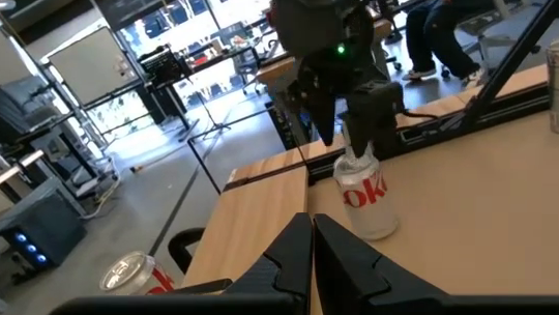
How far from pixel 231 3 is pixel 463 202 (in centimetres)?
397.4

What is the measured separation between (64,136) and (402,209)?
3927 mm

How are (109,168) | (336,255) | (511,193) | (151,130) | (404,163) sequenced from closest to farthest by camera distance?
1. (336,255)
2. (511,193)
3. (404,163)
4. (109,168)
5. (151,130)

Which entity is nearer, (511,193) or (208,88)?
(511,193)

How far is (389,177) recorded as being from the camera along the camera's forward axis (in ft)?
1.974

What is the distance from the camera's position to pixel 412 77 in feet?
9.464

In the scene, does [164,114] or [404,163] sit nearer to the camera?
[404,163]

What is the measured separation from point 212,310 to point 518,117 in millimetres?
727

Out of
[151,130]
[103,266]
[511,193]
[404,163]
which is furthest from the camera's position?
[151,130]

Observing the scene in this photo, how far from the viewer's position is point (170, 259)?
205.5cm

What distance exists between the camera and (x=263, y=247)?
51.4cm

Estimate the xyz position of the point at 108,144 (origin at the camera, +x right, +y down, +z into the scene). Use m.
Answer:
(-2.049, -0.152, 3.995)

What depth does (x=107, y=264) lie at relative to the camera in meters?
2.312

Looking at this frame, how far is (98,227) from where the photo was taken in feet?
9.605

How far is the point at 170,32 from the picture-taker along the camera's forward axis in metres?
3.883

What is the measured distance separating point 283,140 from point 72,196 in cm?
211.6

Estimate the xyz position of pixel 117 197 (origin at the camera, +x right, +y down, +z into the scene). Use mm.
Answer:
(-1661, 410, 3406)

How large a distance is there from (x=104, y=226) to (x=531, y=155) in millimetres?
3139

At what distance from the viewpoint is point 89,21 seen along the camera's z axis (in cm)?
389.0

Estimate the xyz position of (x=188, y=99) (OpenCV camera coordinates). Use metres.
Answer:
(-1.109, -0.699, 4.127)

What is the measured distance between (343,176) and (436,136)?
29.0 cm

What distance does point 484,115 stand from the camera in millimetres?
631

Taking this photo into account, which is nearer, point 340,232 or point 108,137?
point 340,232
